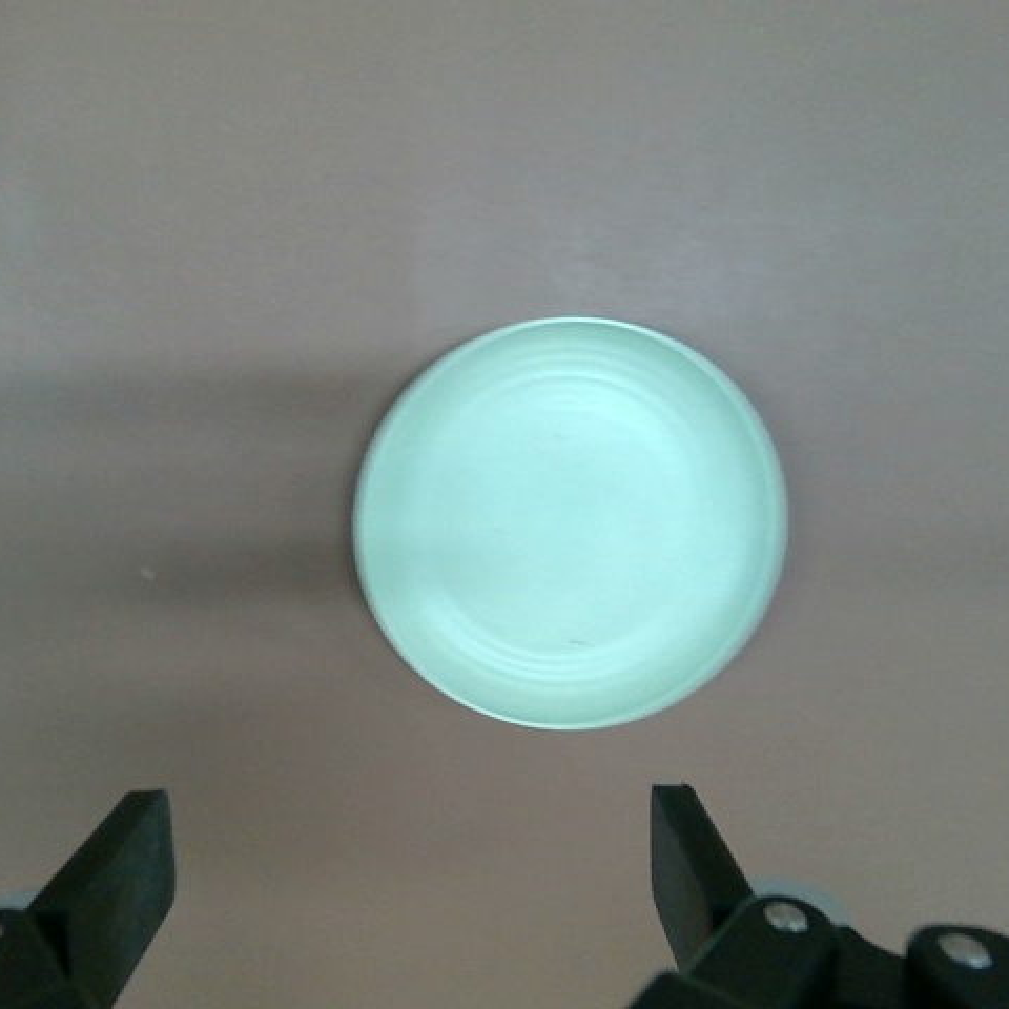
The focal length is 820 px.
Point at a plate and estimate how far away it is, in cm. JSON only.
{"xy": [570, 505], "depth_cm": 44.6}
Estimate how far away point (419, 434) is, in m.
0.432
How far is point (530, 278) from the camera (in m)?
0.423
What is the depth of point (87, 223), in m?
0.420
